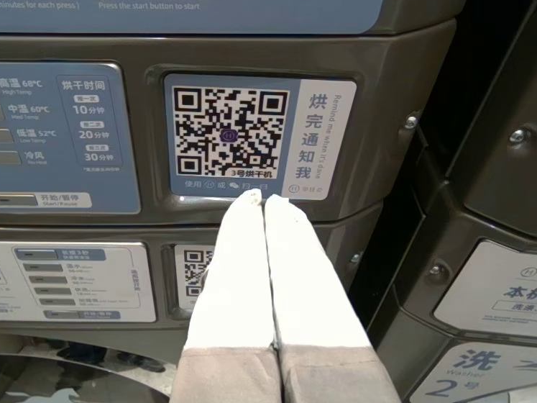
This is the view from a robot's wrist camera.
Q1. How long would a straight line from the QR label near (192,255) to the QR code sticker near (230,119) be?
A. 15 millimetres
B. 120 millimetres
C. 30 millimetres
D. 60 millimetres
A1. B. 120 millimetres

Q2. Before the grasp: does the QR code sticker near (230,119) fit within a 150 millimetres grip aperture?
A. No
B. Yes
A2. B. Yes

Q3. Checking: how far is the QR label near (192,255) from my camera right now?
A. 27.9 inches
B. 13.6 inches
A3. B. 13.6 inches

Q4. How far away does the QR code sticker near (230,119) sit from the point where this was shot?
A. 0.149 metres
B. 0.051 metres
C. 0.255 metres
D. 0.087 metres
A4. C. 0.255 metres

